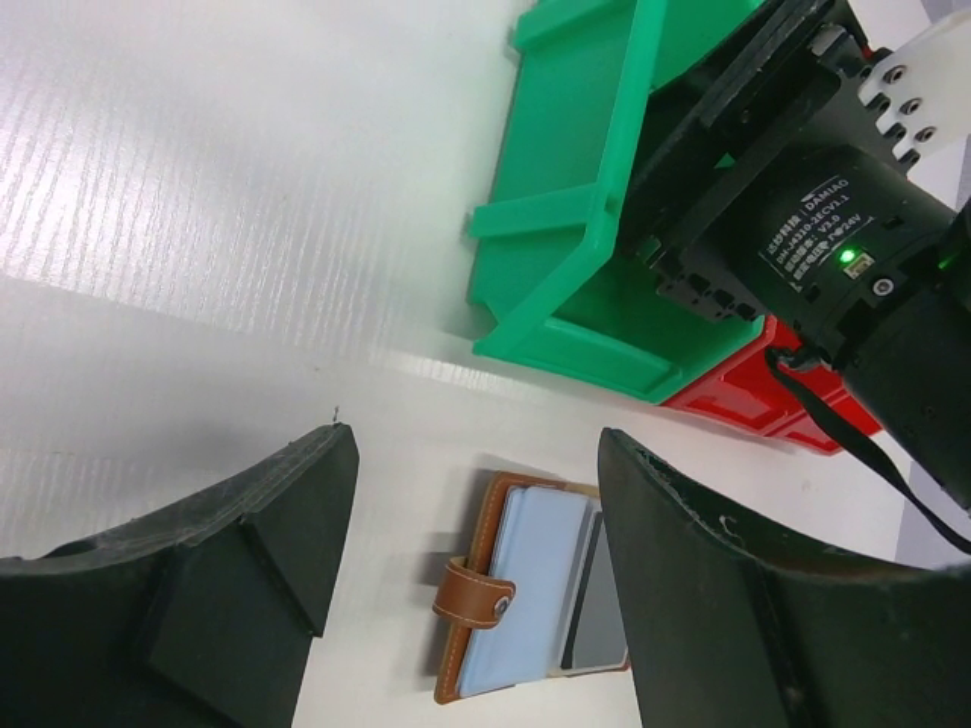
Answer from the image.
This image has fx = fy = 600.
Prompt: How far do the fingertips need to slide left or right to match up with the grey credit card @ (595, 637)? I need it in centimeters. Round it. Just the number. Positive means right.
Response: +6

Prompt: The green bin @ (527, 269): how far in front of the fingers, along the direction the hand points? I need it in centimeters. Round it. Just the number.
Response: 9

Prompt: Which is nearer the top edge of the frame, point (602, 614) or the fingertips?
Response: The fingertips.

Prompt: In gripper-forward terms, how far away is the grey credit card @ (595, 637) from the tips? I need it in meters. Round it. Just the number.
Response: 0.01

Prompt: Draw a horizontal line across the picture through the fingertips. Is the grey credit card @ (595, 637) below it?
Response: Yes.

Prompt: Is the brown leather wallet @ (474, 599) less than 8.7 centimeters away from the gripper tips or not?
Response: No.

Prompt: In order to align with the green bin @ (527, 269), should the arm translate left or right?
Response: right

